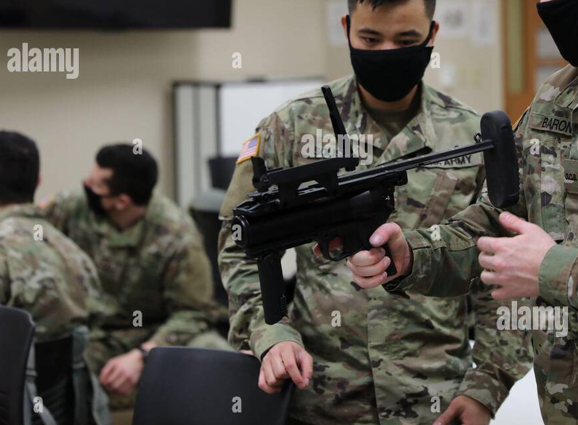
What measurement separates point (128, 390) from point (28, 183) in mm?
766

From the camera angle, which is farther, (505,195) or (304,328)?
(304,328)

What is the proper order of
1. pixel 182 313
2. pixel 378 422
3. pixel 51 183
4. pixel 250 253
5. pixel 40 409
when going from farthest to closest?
1. pixel 51 183
2. pixel 182 313
3. pixel 40 409
4. pixel 378 422
5. pixel 250 253

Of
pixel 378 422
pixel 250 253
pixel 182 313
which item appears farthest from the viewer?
pixel 182 313

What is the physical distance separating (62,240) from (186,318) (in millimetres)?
602

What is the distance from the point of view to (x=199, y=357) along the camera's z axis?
193cm

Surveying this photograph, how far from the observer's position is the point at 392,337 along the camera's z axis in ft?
5.62

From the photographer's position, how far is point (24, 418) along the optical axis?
87.1 inches

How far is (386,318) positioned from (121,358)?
4.92 feet

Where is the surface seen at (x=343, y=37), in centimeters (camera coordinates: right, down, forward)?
(37, -119, 608)

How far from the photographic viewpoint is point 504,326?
1.76 metres

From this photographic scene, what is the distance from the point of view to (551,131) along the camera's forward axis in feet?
4.67

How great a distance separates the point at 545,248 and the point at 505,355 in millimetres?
517

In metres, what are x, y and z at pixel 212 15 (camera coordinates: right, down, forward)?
(-0.48, -1.23, 5.64)

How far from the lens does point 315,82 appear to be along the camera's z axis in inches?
238

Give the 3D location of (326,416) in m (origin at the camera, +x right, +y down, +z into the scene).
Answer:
(0.07, 0.39, 1.76)

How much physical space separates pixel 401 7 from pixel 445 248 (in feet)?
1.65

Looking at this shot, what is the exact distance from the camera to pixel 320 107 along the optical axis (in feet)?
5.93

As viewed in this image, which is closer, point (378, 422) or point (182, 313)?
point (378, 422)

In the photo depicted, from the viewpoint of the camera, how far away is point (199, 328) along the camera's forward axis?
3144 mm

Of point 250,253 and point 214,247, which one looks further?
point 214,247

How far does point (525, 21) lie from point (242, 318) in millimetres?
4649

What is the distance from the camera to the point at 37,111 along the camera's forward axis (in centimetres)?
529
